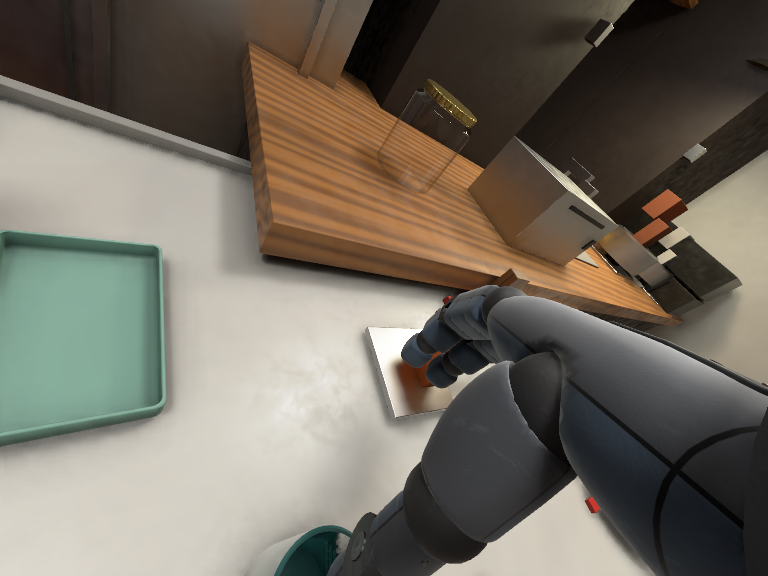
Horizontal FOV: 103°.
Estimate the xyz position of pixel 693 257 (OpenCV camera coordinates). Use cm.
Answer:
(201.2, -19.8, 196.9)

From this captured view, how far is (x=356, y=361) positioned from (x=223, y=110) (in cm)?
95.0

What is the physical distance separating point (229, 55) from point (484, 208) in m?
0.913

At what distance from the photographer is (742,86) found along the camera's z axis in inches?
65.40

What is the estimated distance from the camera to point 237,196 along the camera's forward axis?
585 millimetres

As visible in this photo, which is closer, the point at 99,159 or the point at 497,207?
the point at 99,159

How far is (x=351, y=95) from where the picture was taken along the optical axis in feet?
3.555

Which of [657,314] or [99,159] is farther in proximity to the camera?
[657,314]

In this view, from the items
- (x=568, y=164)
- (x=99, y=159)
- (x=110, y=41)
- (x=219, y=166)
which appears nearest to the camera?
(x=99, y=159)

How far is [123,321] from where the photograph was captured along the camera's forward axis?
1.138 feet

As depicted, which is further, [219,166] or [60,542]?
[219,166]

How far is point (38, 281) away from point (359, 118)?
889 mm

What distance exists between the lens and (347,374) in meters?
0.474

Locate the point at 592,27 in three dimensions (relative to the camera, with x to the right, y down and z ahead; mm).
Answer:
(821, -1026, 1192)

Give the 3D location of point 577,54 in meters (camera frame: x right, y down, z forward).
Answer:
(0.806, -0.973, 1.262)

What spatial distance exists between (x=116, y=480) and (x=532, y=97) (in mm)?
1750

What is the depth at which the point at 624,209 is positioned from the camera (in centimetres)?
212.1

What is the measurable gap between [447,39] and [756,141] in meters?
2.309

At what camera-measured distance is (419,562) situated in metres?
0.075

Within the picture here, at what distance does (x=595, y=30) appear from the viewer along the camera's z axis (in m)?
1.172

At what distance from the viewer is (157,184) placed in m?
0.497

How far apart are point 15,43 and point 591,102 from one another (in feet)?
9.770

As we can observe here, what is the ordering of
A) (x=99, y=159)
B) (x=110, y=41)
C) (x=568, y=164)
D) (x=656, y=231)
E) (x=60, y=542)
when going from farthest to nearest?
1. (x=656, y=231)
2. (x=568, y=164)
3. (x=110, y=41)
4. (x=99, y=159)
5. (x=60, y=542)
